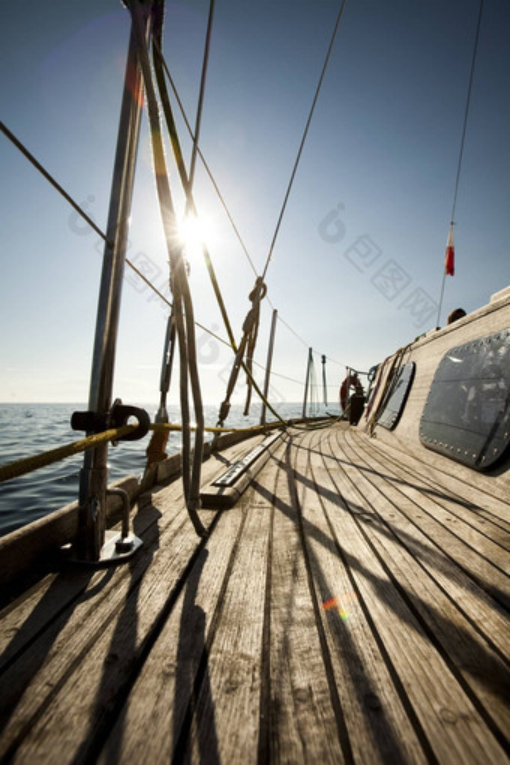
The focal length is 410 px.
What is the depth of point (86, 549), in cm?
84.9
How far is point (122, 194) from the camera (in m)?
0.86
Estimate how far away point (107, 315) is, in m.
0.86
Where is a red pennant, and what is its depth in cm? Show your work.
Location: (449, 255)
Edges: (449, 275), (450, 225)
Span in pixels = √((450 - 449)² + (275 - 225)²) = 50 px
Physical span ≈ 38.0 cm
Distance from the camera = focal length × physical span / span in pixels = 410 × 38.0 / 50 = 311.6 cm
